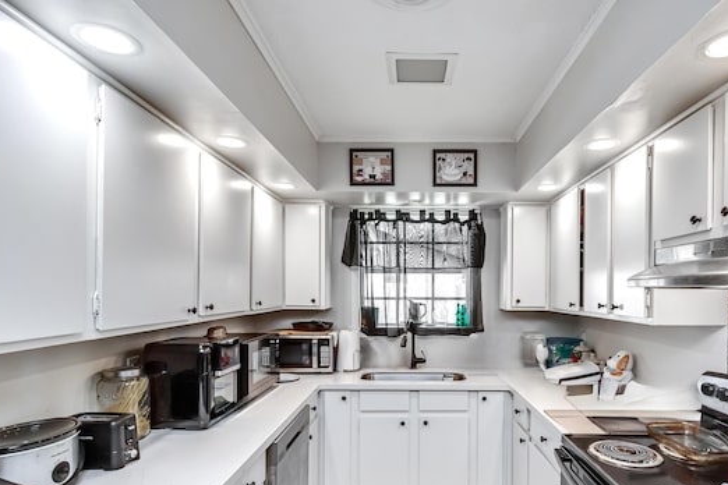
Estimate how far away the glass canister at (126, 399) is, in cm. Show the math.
Edge pixels: (138, 367), (138, 438)
Real size ≈ 27.2 cm
Apparent size = 438 - 367 = 71 px
Focal length ≈ 450 px
Depth = focal length * real size / apparent size = 450 * 27.2 / 71 = 172.4 cm
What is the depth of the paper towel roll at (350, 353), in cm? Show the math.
Edge pixels: (349, 329), (349, 371)
Real size ≈ 31.4 cm
Apparent size = 371 - 329 = 42 px
Depth = focal length * real size / apparent size = 450 * 31.4 / 42 = 336.4 cm
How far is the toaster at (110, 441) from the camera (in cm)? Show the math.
Edge pixels: (79, 439), (139, 439)
Real size ≈ 19.5 cm
Apparent size = 139 - 79 = 60 px
Depth = focal length * real size / apparent size = 450 * 19.5 / 60 = 146.2 cm
